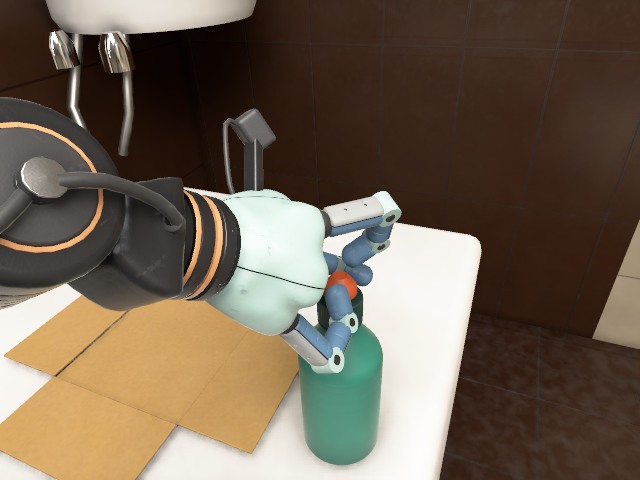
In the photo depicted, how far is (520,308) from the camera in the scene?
1728 millimetres

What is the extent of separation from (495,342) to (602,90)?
0.92 meters

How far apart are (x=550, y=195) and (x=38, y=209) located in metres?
1.56

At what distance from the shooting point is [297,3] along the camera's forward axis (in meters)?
1.46

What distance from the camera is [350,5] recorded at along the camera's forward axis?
54.98 inches

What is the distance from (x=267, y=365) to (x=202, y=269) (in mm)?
335

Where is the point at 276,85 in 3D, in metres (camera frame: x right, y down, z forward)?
(-0.159, -0.565, 1.637)

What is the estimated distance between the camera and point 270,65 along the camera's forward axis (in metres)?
1.61

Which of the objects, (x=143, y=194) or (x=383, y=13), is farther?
(x=383, y=13)

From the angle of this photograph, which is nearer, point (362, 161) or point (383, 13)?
point (383, 13)

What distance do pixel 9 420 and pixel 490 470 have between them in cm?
123.3

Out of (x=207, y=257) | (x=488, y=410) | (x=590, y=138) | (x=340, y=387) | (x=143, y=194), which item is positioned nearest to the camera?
(x=143, y=194)

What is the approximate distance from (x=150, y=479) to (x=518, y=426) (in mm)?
1284

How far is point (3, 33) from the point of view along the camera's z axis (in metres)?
1.12

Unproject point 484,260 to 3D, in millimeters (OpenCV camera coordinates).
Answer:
(617, 77, 1680)

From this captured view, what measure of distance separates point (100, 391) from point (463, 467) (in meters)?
1.13

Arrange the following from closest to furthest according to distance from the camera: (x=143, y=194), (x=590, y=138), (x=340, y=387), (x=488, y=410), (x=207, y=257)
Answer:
(x=143, y=194) < (x=207, y=257) < (x=340, y=387) < (x=590, y=138) < (x=488, y=410)

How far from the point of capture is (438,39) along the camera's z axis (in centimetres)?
135.0

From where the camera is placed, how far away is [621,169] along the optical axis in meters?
1.34

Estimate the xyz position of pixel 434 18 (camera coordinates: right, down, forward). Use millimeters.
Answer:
(338, -655, 1325)

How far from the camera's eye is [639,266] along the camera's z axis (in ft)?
4.82

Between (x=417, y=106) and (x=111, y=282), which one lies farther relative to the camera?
(x=417, y=106)

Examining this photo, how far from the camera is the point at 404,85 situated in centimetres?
145.9
